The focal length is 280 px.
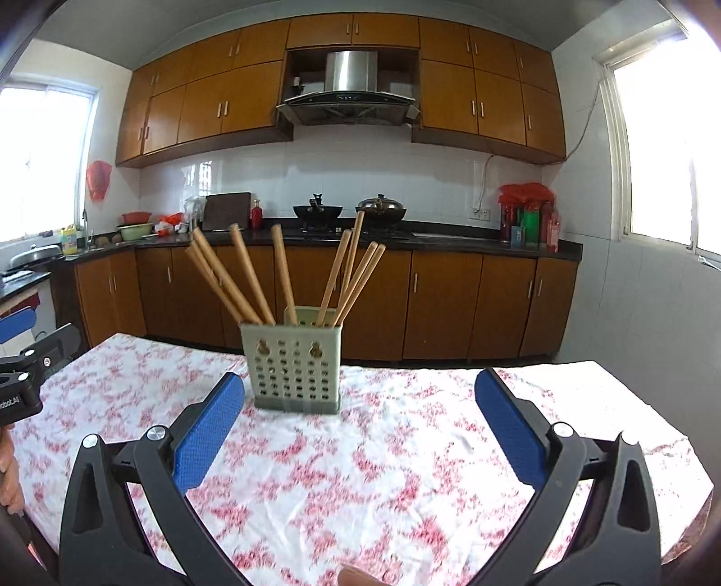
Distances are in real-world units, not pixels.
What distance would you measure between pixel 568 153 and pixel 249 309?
2.21m

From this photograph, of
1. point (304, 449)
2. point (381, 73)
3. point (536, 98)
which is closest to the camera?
point (304, 449)

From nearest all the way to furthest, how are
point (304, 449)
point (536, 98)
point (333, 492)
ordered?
point (333, 492)
point (304, 449)
point (536, 98)

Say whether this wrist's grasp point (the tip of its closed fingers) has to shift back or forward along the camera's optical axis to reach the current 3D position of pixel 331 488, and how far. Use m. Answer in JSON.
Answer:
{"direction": "forward", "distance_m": 0.119}

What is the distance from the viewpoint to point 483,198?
74.72 inches

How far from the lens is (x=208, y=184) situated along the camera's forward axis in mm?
1945

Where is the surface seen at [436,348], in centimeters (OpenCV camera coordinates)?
(46.3, 33.5, 161.4)

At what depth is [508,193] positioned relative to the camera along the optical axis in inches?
69.39

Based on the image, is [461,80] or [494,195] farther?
[494,195]

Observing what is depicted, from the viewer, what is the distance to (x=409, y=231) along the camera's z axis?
1.98m

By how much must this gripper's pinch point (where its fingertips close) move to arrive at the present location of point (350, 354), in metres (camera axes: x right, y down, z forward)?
(-0.059, 0.334, 1.516)

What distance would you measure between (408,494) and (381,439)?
0.10m

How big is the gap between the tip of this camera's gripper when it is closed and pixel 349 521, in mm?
205

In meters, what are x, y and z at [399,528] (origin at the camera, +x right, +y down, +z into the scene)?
(0.039, 0.230, 0.197)

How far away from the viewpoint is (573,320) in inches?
57.73

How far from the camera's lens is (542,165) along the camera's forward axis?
1755mm

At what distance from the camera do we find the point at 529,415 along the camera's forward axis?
2.81 inches

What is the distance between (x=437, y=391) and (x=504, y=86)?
2002mm

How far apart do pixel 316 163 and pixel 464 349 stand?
164.4 centimetres

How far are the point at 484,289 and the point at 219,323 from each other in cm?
163.5

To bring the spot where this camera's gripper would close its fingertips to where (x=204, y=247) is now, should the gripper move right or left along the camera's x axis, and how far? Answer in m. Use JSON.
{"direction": "left", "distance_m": 0.164}

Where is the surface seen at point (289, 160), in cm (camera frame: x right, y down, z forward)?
(-53.1, -99.4, 188.3)

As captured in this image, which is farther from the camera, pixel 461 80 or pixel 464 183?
pixel 464 183

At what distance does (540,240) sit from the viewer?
66.80 inches

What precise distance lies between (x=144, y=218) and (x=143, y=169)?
0.62 meters

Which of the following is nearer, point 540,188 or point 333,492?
point 333,492

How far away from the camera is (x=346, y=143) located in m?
1.84
